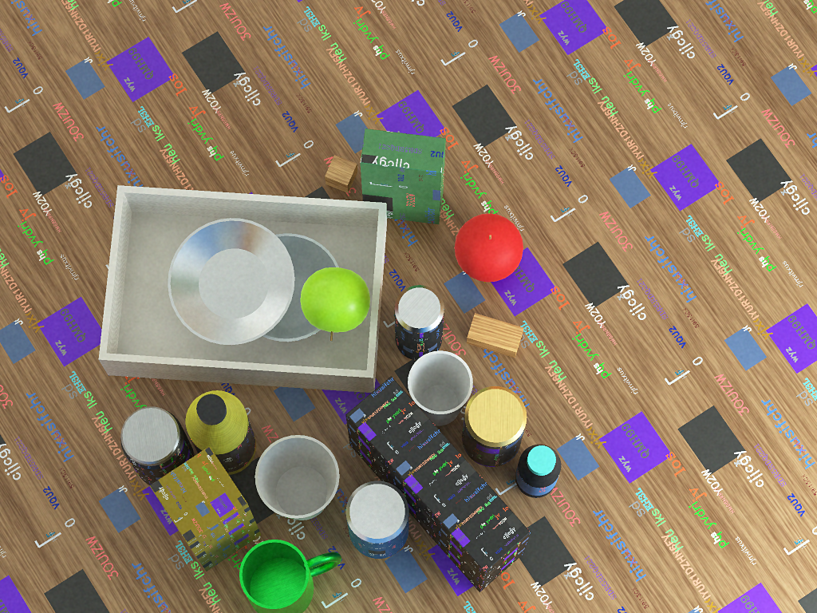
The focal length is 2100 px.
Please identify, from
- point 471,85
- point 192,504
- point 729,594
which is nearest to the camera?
point 192,504

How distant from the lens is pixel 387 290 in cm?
238.3

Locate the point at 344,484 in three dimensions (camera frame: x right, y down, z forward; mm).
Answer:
(-71, 197, 2326)

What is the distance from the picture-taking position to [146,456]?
2.193 m

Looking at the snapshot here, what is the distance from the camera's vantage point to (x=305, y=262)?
2.376m

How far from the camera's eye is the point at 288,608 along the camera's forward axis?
7.205ft

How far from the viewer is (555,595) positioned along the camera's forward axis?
2.294 metres

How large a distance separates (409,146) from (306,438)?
1.083ft

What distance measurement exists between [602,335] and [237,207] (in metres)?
0.436

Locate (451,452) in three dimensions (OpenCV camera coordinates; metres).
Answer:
(0.045, 0.151, 2.169)

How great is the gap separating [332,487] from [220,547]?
0.450ft

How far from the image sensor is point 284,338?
2.337 m

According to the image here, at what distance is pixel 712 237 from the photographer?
7.873 feet

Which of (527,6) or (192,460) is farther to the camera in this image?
(527,6)

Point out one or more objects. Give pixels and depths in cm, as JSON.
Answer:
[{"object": "jar", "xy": [155, 443], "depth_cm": 219.6}, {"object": "cup", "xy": [440, 385], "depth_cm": 235.0}]

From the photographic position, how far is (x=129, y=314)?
2373 millimetres

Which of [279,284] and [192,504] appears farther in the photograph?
[279,284]

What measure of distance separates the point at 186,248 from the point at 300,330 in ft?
0.516
